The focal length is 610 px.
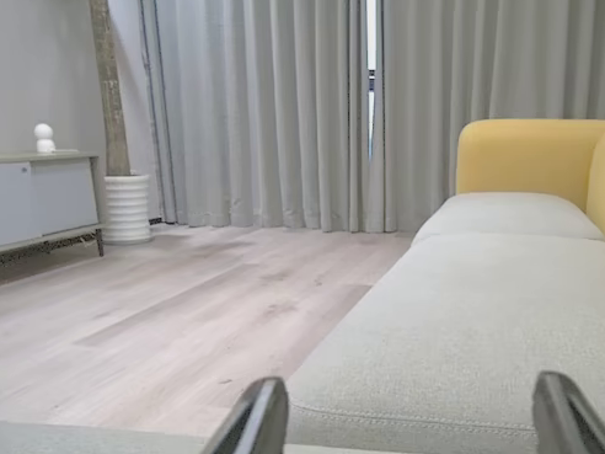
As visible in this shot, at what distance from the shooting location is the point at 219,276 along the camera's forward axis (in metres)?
2.715

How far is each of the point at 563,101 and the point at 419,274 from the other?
105.83 inches

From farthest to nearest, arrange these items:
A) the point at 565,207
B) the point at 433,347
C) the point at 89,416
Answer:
1. the point at 565,207
2. the point at 89,416
3. the point at 433,347

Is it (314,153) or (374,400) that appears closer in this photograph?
(374,400)

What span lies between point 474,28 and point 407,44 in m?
0.375

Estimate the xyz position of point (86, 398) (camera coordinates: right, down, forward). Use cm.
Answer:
(-50.6, 40.4, 147.5)

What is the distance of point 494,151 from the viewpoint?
2.693 m

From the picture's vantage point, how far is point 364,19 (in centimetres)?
367.4

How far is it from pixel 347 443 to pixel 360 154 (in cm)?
324.1

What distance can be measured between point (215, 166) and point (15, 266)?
1411mm

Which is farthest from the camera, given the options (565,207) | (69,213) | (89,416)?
(69,213)

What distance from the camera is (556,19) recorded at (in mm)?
3313

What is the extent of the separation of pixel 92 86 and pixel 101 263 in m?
1.119

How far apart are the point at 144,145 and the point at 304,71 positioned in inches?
43.40

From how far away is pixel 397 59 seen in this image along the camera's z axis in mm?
3629

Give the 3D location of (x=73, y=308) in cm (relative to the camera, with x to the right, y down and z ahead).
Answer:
(-79.5, 29.3, 226.1)

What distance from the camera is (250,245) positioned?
343.5cm

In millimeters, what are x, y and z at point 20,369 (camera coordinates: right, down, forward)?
(-738, 380, 1684)

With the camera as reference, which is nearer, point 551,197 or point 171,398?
point 171,398

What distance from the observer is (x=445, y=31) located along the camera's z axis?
3525 mm

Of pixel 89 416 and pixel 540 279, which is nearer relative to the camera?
pixel 540 279

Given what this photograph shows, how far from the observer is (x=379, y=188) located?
3.749 meters

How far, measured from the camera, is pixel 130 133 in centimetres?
397.9
